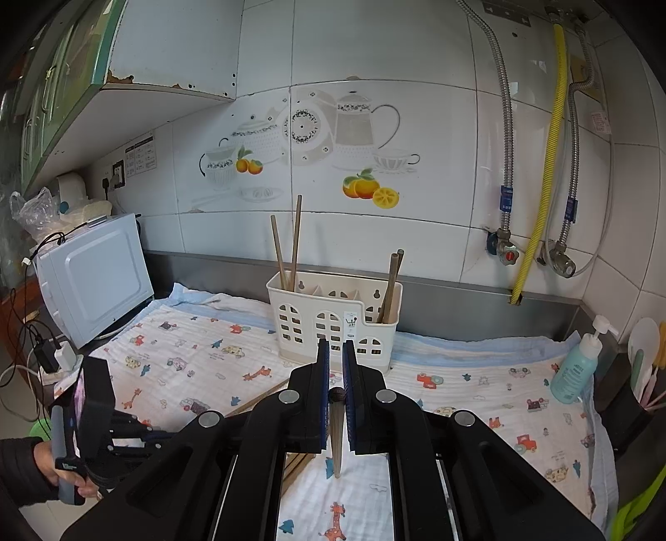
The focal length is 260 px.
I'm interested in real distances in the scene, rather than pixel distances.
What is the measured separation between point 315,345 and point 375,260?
195 millimetres

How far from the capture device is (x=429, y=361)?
1.362 ft

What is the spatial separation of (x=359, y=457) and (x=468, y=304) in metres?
0.33

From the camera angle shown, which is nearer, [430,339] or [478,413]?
[478,413]

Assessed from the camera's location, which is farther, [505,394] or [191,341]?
[191,341]

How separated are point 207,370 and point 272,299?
0.596 feet

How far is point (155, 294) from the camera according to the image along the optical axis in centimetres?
64.6

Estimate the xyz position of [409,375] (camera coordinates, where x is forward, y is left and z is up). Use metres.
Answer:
(0.391, -0.127, -0.152)

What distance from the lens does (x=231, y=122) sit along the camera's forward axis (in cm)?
42.2

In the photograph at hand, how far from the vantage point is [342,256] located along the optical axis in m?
0.49

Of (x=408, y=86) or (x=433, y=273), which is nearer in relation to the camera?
(x=408, y=86)

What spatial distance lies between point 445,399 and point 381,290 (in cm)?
20.0

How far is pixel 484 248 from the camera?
404 mm

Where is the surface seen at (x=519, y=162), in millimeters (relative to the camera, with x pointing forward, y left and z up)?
(317, -322, 208)

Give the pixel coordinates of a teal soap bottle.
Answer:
(577, 371)

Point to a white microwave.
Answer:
(94, 279)

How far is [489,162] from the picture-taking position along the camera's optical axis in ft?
1.11

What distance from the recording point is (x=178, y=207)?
549mm

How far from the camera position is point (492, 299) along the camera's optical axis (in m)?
0.41
